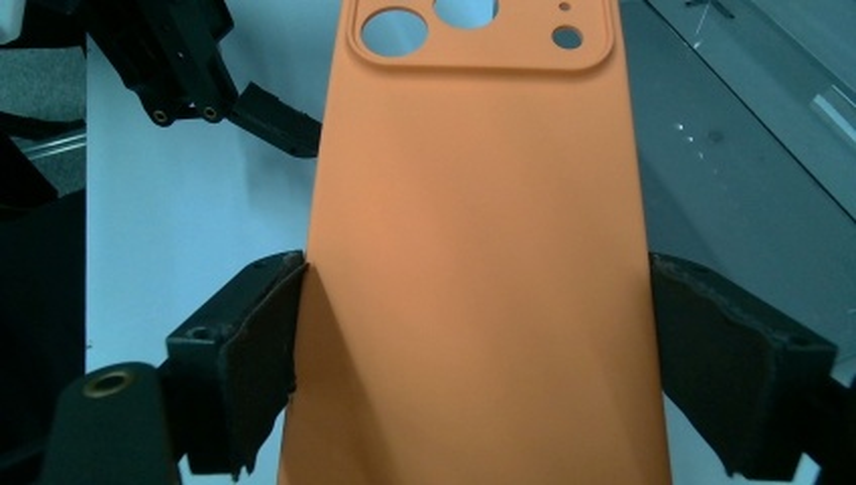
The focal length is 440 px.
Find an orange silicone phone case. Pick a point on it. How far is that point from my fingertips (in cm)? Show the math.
Where the fingertips would meet: at (462, 267), depth ≈ 11.2 cm
Orange silicone phone case: at (479, 372), depth ≈ 7.8 cm
Forward = object depth - fingertip depth = 7.8 - 11.2 = -3.4 cm
Right of the fingertips ≈ 0.0 cm
Down from the fingertips ≈ 1.7 cm
Total distance = √(forward² + right² + down²) = √((-3.4)² + 0.0² + 1.7²) = 3.8 cm
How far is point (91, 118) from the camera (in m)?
0.256
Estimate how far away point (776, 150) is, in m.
0.216
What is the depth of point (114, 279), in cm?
20.8
